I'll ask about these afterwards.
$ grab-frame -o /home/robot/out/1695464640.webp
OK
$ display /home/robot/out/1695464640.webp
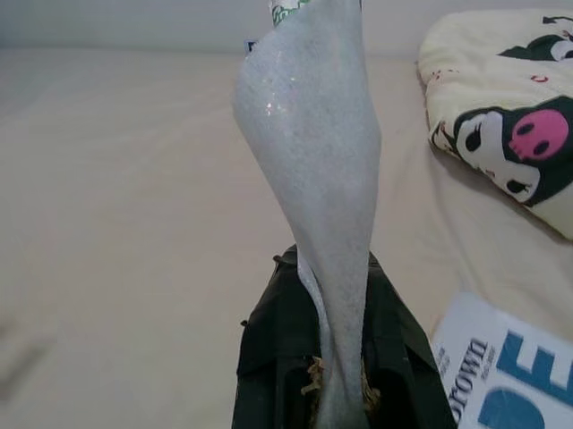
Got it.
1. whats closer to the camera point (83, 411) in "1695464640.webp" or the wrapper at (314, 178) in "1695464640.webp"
wrapper at (314, 178) in "1695464640.webp"
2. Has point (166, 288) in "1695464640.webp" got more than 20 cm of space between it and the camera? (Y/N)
Y.
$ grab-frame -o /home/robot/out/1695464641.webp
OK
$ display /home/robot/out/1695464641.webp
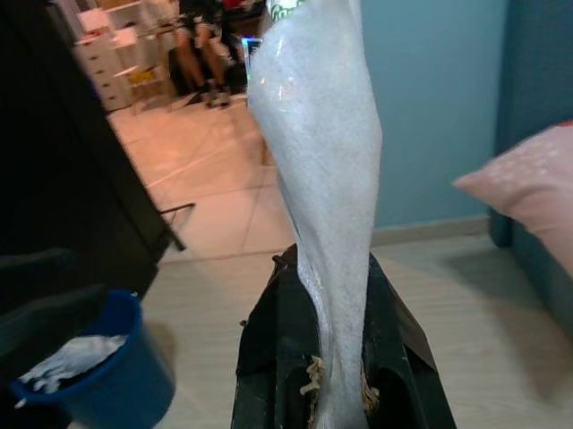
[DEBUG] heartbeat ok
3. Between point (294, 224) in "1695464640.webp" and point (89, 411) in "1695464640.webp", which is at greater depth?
point (89, 411) in "1695464640.webp"
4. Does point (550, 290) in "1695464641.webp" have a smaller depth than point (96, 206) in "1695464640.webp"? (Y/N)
N.
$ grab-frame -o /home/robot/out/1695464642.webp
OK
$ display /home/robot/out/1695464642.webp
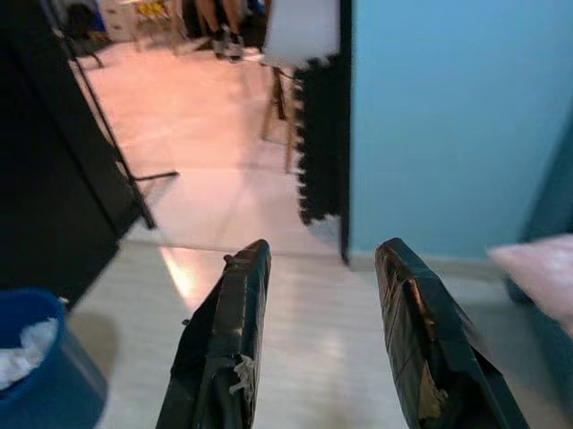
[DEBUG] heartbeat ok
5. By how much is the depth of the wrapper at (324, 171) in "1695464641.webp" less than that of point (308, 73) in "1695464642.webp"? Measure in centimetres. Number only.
80.7
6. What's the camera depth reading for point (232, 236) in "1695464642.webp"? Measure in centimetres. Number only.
126.3
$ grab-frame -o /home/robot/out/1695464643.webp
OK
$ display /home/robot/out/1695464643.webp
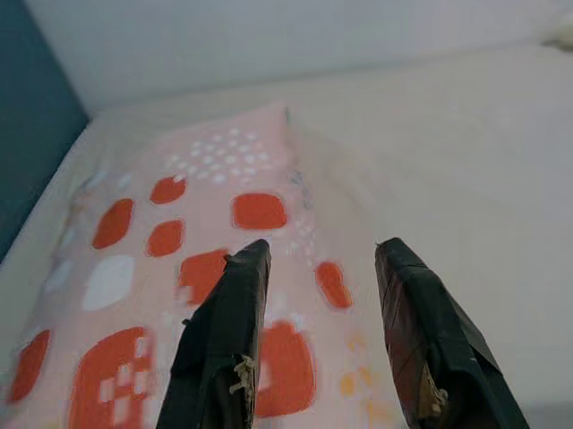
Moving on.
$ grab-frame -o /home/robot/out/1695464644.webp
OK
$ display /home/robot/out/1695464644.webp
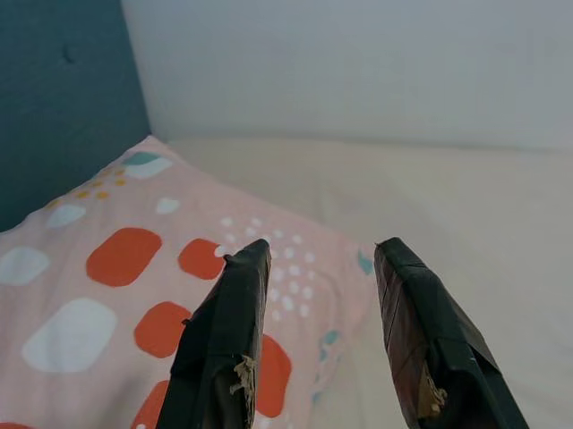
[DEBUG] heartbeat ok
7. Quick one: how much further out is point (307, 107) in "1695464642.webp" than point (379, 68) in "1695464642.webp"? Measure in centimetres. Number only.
21.7
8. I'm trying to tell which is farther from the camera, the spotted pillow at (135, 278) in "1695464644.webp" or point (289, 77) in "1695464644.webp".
point (289, 77) in "1695464644.webp"
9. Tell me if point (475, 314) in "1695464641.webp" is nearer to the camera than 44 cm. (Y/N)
N.
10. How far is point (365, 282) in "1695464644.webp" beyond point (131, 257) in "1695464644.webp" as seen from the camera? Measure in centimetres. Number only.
17.1
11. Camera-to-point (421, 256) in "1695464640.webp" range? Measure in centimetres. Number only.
31.1
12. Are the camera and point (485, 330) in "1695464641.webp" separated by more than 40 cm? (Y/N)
Y.
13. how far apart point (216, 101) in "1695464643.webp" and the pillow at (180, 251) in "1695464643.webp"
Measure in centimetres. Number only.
64.7
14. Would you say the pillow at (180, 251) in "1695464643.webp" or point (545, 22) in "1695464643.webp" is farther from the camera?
point (545, 22) in "1695464643.webp"
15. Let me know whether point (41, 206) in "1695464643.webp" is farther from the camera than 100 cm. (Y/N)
N.
